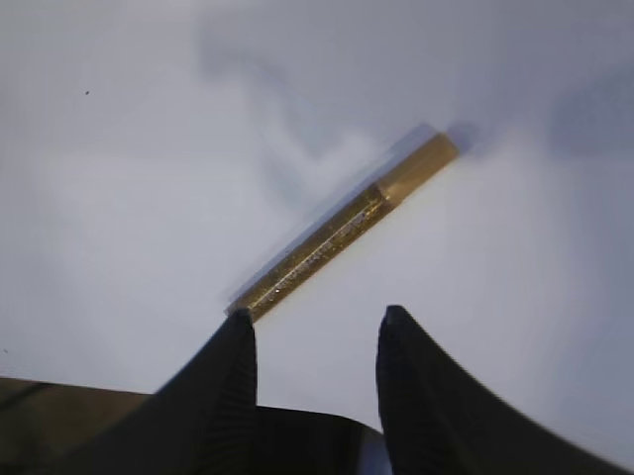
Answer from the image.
1. Quick one: depth of the gold glue stick at [342, 229] (inches)? Reply in plain English.
The camera is 8.2 inches from the gold glue stick at [342, 229].
2. Quick one: depth of point [142, 350] (inches)? Reply in plain English.
The camera is 10.3 inches from point [142, 350].
3. Quick one: depth of point [273, 72] (inches)? Reply in plain English.
The camera is 7.9 inches from point [273, 72].
4. Quick one: depth of point [402, 63] (inches)? Reply in plain English.
The camera is 7.5 inches from point [402, 63].
5. Quick one: depth of point [464, 436] (inches)? Reply in plain English.
The camera is 2.7 inches from point [464, 436].
6. Quick one: depth of point [540, 315] (inches)? Reply in plain English.
The camera is 8.3 inches from point [540, 315].
7. Depth to point [406, 139], please. (in inches) Reply in plain English.
7.8 inches from the camera.
